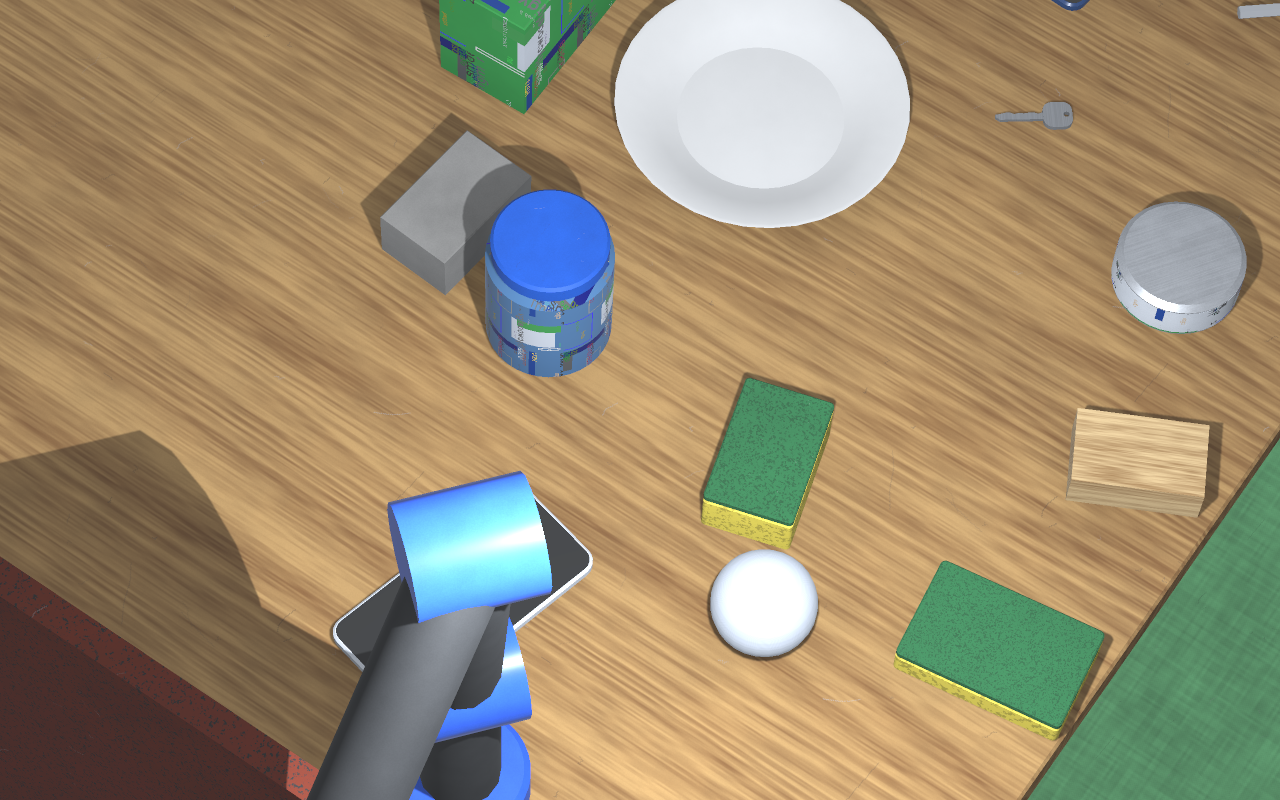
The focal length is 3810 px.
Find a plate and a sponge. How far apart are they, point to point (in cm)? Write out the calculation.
Plate: at (762, 108), depth ~ 256.9 cm
Sponge: at (998, 650), depth ~ 235.8 cm
Difference across the image ~ 37.8 cm
Depth difference = 256.9 - 235.8 = 21.1 cm
Total distance = sqrt(difference across the image**2 + depth difference**2) = sqrt(37.8**2 + 21.1**2) = 43.3 cm
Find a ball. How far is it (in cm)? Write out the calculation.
Location: (764, 603)
Edge pixels: (710, 603), (817, 603)
Size in pixels = 817 - 710 = 107 px
True size ~ 6.6 cm
Depth = focal length * true size / size in pixels = 3810 * 6.6 / 107 = 235.0 cm
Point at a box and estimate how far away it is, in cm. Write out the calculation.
Location: (452, 212)
Edge pixels: (409, 267), (495, 150)
Size in pixels = sqrt((495 - 409)**2 + (267 - 150)**2) = 145 px
True size ~ 9.6 cm
Depth = focal length * true size / size in pixels = 3810 * 9.6 / 145 = 252.2 cm
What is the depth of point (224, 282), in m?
2.50
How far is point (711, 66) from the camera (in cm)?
258.4
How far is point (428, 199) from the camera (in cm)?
248.1
